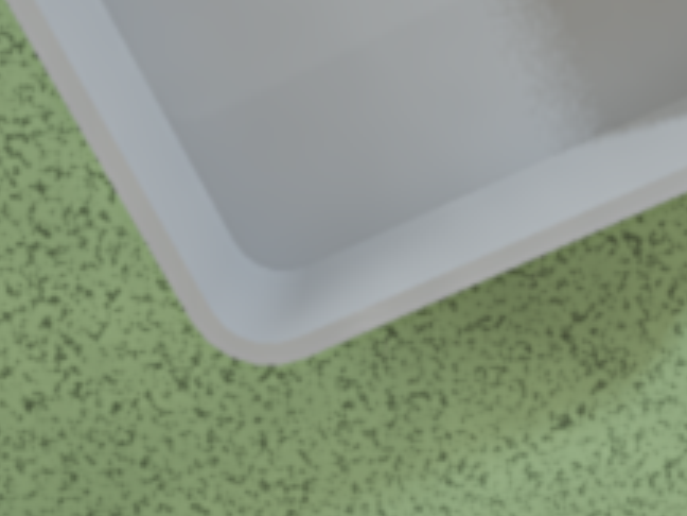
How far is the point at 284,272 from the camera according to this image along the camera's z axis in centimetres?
42.5

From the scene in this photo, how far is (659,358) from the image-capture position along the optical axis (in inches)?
17.22

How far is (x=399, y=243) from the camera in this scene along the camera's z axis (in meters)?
0.404

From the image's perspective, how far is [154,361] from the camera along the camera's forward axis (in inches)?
17.45

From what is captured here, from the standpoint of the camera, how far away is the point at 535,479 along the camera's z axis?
0.455 m

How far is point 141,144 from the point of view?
373 millimetres
